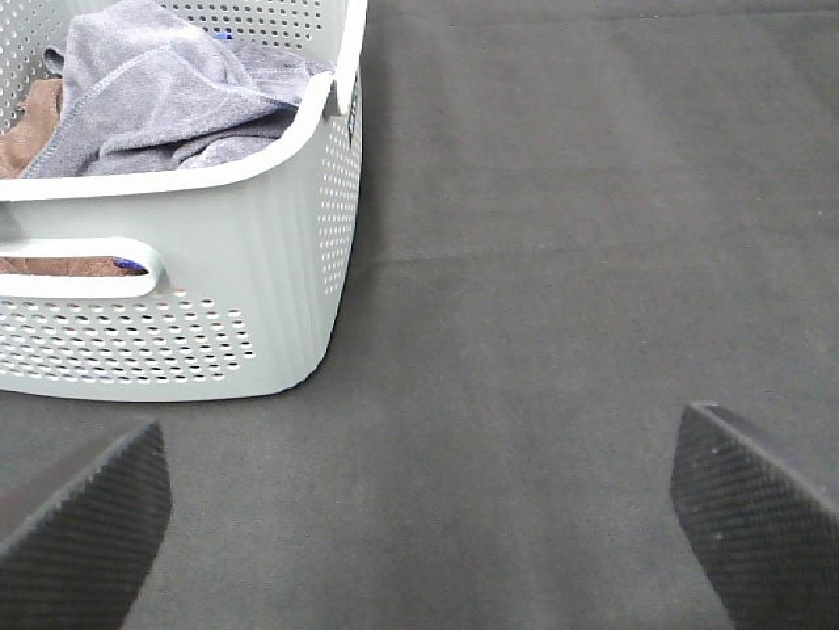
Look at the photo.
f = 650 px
Getting the fingertips onto the grey-purple towel at (164, 92) requires moving 16.5 cm left, 3.9 cm up and 35.8 cm forward.
Centering the tool tip on the perforated grey basket at (249, 282) calls for a sideways translation of 7.6 cm left.
The perforated grey basket at (249, 282) lies ahead of the gripper tips, along the gripper axis, by 18.6 cm.
